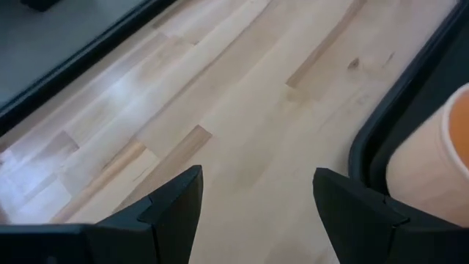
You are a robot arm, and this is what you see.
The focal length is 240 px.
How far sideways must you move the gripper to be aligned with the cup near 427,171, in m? right 0.100 meters
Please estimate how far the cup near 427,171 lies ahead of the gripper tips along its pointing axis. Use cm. 2.4 centimeters
